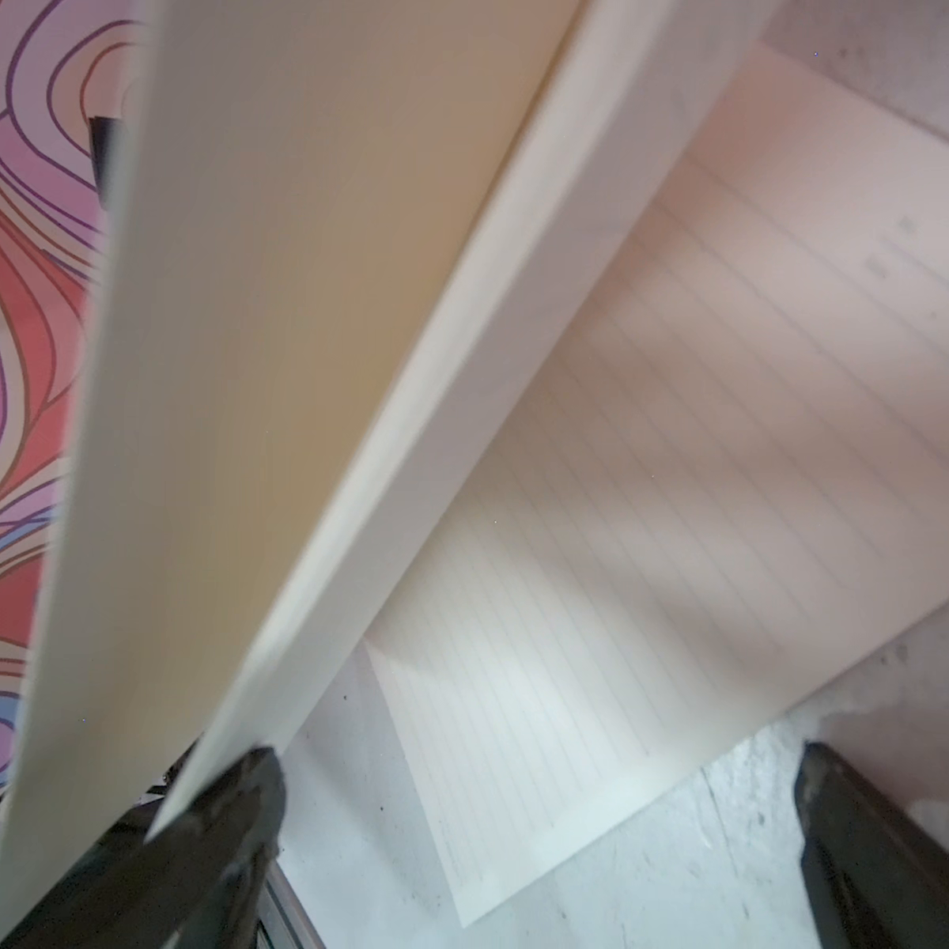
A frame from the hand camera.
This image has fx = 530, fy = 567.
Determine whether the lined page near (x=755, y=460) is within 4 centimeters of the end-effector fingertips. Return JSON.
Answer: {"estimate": false}
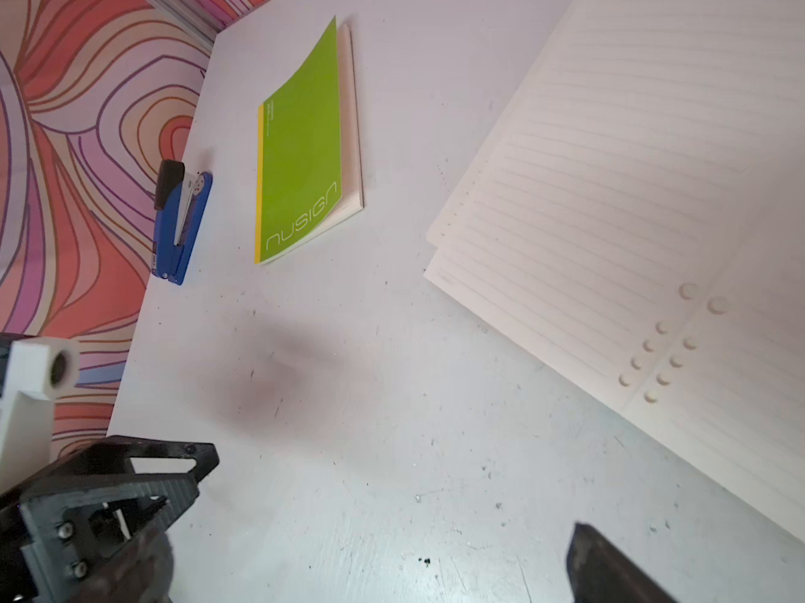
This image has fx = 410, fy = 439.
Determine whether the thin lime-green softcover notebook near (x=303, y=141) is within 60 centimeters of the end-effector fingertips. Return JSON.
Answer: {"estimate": true}
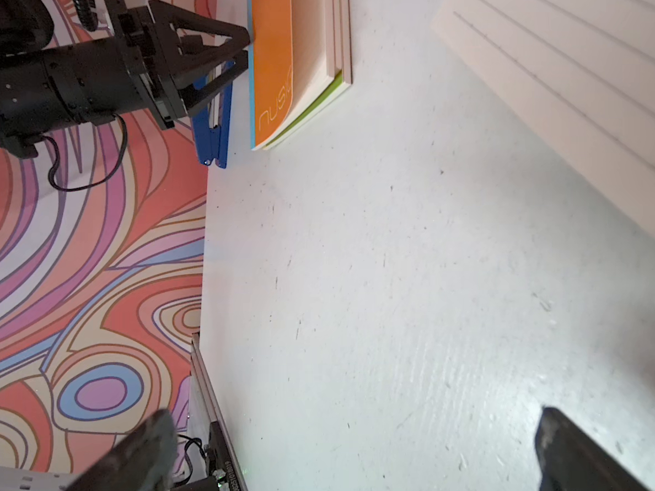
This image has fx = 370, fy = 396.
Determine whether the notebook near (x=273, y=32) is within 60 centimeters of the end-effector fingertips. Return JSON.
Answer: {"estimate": true}
